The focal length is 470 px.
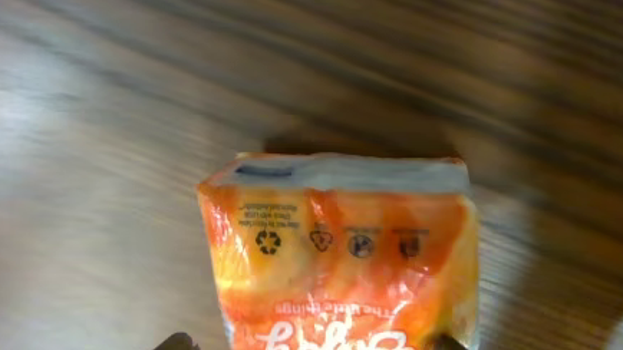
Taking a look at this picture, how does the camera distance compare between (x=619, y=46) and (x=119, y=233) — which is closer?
(x=619, y=46)

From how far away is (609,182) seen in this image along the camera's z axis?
0.091m

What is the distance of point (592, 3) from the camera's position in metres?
0.081

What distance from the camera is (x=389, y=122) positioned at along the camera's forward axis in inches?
3.94

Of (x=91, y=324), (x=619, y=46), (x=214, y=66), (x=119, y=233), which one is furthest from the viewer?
(x=91, y=324)

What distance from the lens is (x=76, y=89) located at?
0.123 metres

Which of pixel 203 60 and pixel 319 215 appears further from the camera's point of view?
pixel 203 60

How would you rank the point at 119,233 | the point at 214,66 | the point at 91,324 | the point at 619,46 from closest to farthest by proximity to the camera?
the point at 619,46, the point at 214,66, the point at 119,233, the point at 91,324

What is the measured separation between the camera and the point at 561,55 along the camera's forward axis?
0.085 meters

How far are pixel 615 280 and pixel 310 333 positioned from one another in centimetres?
6.6

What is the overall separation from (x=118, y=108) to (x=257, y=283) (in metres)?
0.063

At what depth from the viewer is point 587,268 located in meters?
0.099

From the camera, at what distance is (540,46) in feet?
0.282

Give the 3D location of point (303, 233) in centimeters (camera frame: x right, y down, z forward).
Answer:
(-0.1, 1.1, 8.8)

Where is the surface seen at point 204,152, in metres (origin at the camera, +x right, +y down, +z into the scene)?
(-0.027, -0.006, 0.118)

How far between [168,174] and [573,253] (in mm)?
99

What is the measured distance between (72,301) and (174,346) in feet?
0.315

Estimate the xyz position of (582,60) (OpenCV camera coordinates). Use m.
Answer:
(0.049, -0.021, 0.085)

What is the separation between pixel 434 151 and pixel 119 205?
90mm

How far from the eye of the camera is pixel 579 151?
91mm

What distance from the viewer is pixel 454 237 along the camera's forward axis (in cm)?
8.4

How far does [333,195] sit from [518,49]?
0.044m

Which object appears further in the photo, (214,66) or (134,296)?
(134,296)
